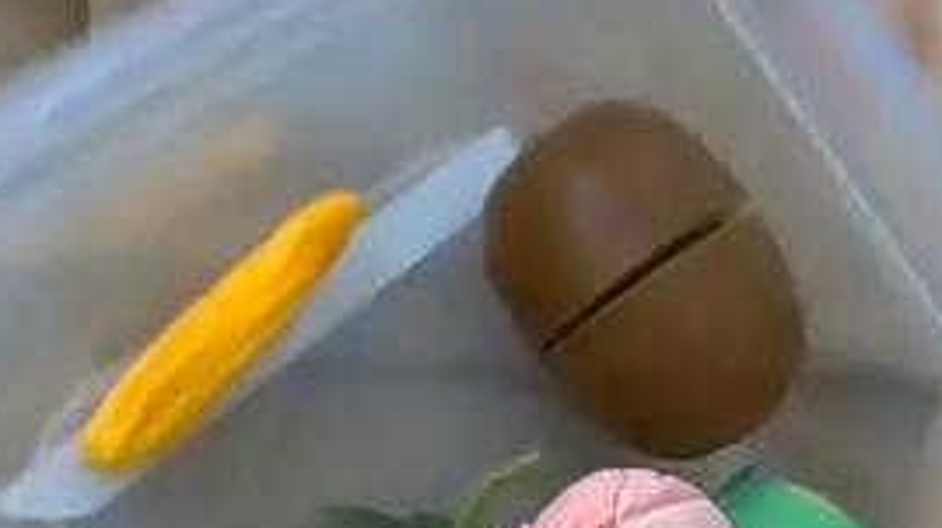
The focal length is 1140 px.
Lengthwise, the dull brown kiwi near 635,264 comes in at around 6.4 cm.
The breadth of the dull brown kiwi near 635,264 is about 4.5 cm.
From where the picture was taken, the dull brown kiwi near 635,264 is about 19.3 cm away.
